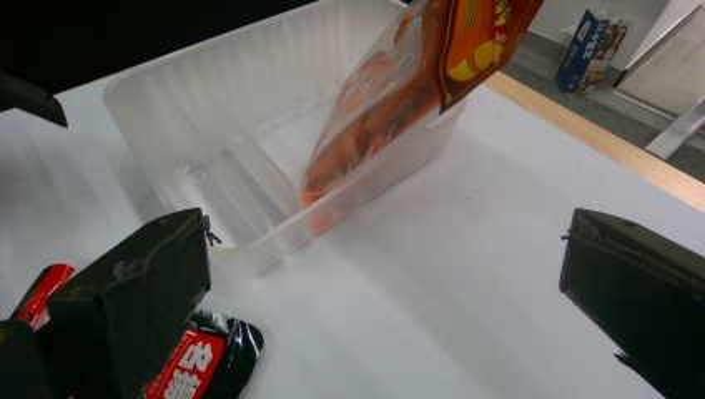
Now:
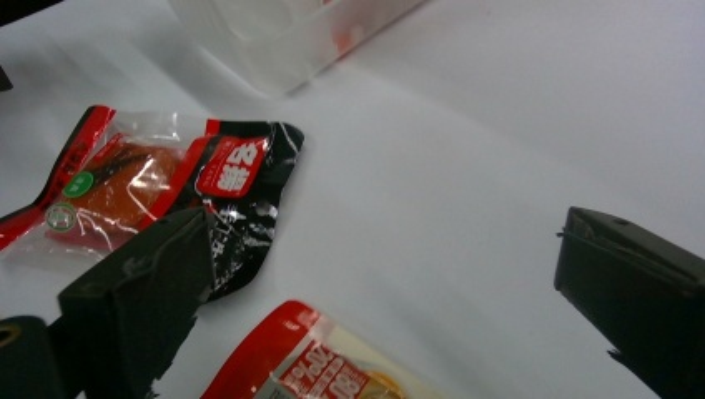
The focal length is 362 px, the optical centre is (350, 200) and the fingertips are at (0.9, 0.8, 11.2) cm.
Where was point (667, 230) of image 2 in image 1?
out of view
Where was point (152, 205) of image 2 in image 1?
out of view
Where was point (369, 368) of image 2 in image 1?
out of view
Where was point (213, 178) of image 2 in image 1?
[161, 385]
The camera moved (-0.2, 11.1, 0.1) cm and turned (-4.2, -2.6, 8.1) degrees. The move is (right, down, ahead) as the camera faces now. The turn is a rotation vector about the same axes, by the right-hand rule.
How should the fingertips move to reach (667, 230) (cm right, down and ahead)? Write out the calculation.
Same point in image 1: out of view, so can't triangulate
Estimated depth ≈ 17.1 cm
Right of the camera = (x - centre x) × depth / focal length = (667 - 350) × 17.1 / 362 = 15.0 cm
Down from the camera = (y - centre y) × depth / focal length = (230 - 200) × 17.1 / 362 = 1.4 cm
Offset = (right, down, depth) - fingertips = (15.0, 1.4, 17.1) - (0.9, 0.8, 11.2) = (14.1, 0.6, 5.9) cm
Would the fingertips close on that exact spot? no
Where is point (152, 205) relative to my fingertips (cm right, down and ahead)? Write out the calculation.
Same point in image 1: out of view, so can't triangulate
Estimated depth ≈ 19.3 cm
Right of the camera = (x - centre x) × depth / focal length = (152 - 350) × 19.3 / 362 = -10.6 cm
Down from the camera = (y - centre y) × depth / focal length = (205 - 200) × 19.3 / 362 = 0.3 cm
Offset = (right, down, depth) - fingertips = (-10.6, 0.3, 19.3) - (0.9, 0.8, 11.2) = (-11.5, -0.5, 8.1) cm
Would the fingertips close on that exact spot? no
